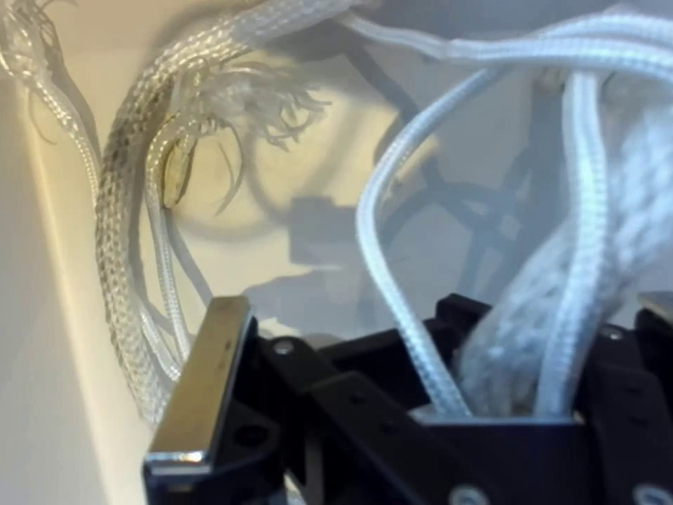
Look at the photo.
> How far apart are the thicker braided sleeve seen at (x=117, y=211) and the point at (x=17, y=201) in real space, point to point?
4.7 centimetres
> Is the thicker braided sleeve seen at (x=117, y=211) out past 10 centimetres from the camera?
yes
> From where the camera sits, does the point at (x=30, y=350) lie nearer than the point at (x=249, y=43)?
no
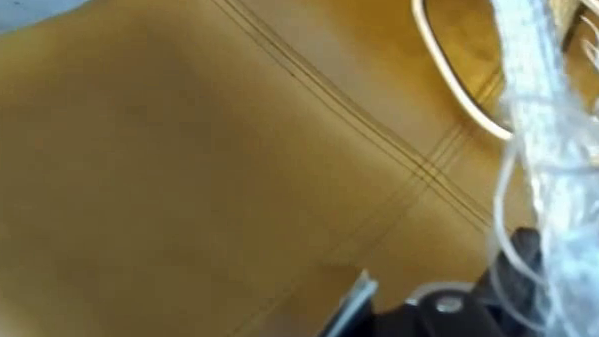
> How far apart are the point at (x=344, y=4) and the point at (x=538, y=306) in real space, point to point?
33.9 centimetres
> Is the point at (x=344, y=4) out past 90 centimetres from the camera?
no
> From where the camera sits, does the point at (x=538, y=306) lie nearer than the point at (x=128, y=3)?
yes
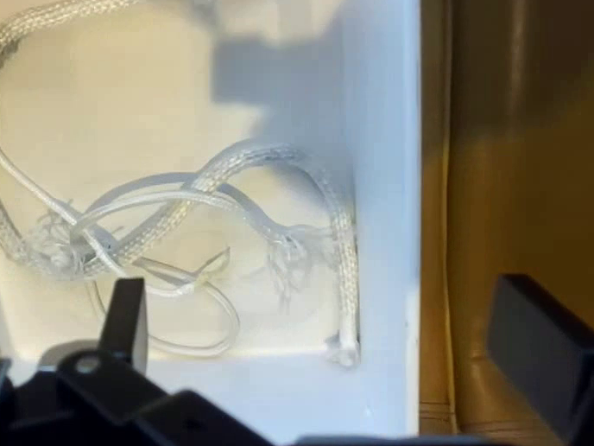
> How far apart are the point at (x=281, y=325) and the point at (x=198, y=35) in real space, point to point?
21.1 centimetres
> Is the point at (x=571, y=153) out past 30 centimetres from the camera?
yes
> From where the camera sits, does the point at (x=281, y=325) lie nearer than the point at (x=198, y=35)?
no
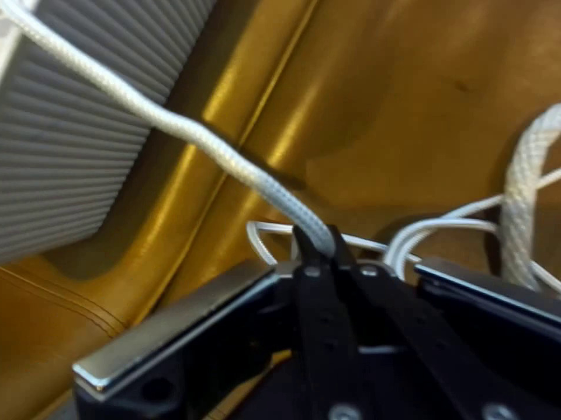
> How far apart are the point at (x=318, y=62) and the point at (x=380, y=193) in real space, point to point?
9.9 centimetres
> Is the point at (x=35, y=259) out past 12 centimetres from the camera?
yes
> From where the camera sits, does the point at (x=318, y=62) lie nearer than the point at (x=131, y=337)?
no
